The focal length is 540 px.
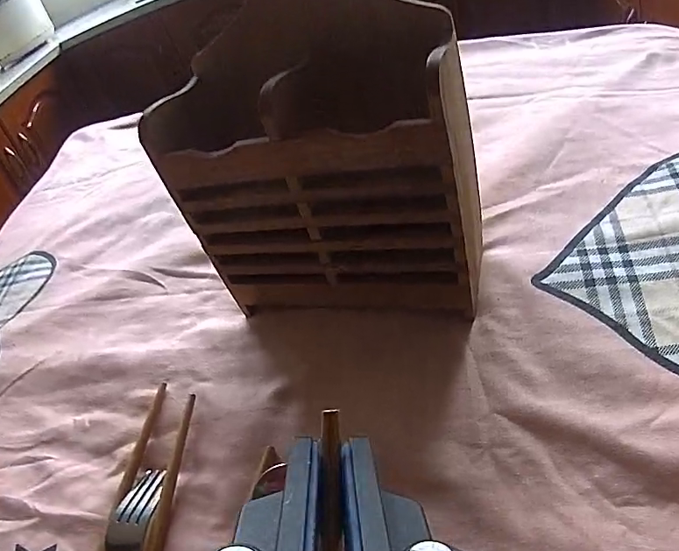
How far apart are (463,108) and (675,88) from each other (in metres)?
0.280

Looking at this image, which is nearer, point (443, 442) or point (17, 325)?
point (443, 442)

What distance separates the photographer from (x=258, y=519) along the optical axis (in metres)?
0.091

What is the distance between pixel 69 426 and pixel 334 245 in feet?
0.649

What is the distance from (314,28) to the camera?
0.248 m

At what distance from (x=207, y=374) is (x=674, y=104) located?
407 millimetres

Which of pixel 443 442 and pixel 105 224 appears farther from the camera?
pixel 105 224

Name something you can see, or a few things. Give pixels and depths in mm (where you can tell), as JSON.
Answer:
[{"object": "brown wooden chopstick", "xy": [330, 440]}, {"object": "pink cloth", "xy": [618, 501], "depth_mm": 183}, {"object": "wooden utensil holder", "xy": [337, 202], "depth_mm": 248}, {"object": "fork", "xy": [136, 505], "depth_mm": 238}]

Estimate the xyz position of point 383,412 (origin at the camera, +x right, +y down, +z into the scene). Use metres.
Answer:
(0.021, 0.064, 0.249)

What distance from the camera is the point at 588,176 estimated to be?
0.332 metres

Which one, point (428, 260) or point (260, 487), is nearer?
point (260, 487)

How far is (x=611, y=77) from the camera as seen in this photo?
0.420 m

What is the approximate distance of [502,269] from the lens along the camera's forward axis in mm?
297

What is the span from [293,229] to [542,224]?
15.3 centimetres

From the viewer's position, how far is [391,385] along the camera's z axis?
10.22 inches

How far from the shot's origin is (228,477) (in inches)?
9.59

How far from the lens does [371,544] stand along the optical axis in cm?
8.0

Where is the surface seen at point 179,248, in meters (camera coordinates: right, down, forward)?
(-0.121, -0.021, 0.395)
